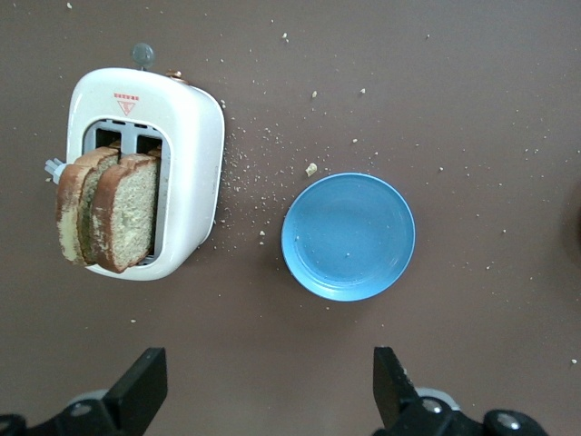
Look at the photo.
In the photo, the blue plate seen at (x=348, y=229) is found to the right of the gripper.
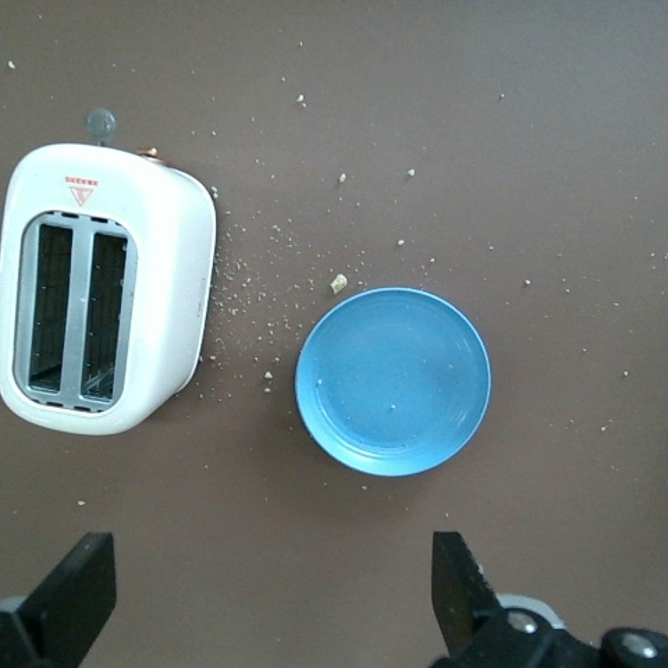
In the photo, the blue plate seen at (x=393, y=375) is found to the right of the gripper.
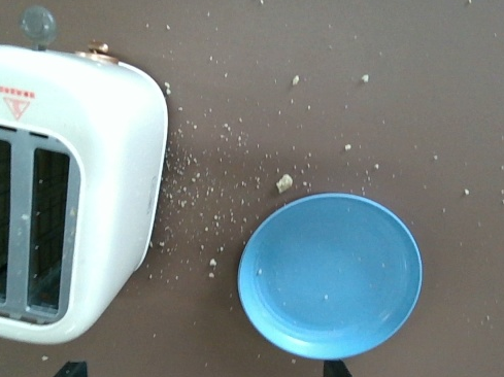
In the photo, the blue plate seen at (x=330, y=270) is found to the right of the gripper.
